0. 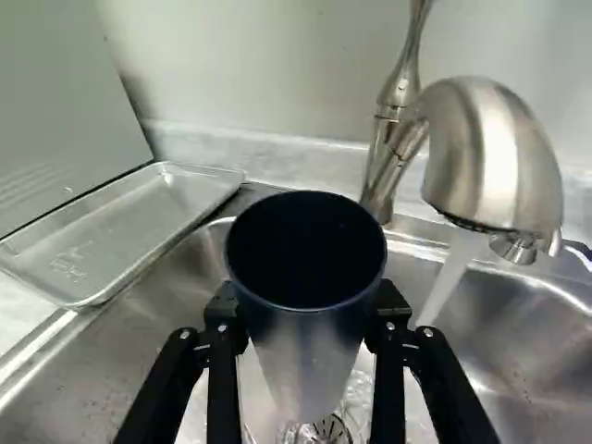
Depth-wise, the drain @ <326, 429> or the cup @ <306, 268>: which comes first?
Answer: The cup.
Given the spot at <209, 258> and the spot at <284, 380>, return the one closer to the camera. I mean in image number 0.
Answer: The spot at <284, 380>.
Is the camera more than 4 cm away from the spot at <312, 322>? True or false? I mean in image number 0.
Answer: True.
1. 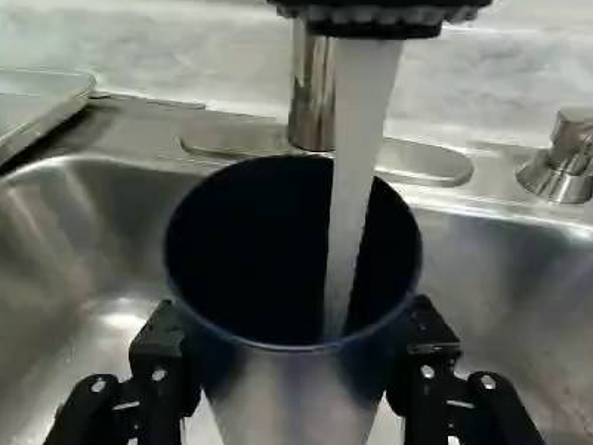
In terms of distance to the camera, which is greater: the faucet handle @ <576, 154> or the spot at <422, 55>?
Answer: The spot at <422, 55>.
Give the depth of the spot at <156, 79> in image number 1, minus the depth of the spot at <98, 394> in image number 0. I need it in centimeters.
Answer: 14.5 cm.
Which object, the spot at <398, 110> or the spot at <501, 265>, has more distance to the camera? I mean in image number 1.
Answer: The spot at <398, 110>.
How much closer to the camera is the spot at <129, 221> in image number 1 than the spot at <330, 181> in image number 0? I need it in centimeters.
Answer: 7.2 cm.
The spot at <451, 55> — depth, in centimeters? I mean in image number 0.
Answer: ~28.8 cm.
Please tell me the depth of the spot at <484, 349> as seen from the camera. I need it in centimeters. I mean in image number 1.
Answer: ~33.3 cm.
